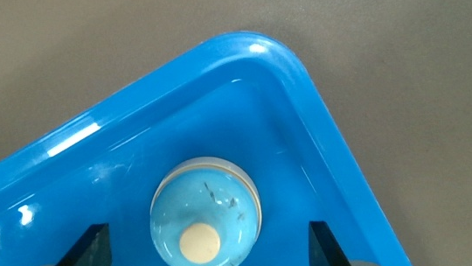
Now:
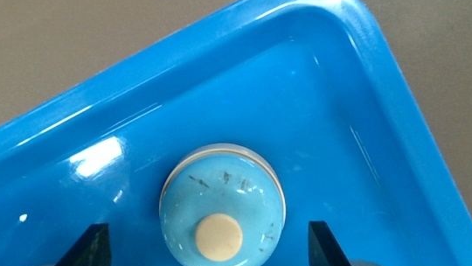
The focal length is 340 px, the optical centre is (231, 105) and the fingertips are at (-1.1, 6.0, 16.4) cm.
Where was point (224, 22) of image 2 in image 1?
[190, 63]
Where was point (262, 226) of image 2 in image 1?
[238, 232]
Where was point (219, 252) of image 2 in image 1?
[200, 255]
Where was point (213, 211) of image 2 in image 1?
[195, 220]
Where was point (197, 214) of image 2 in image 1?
[182, 223]
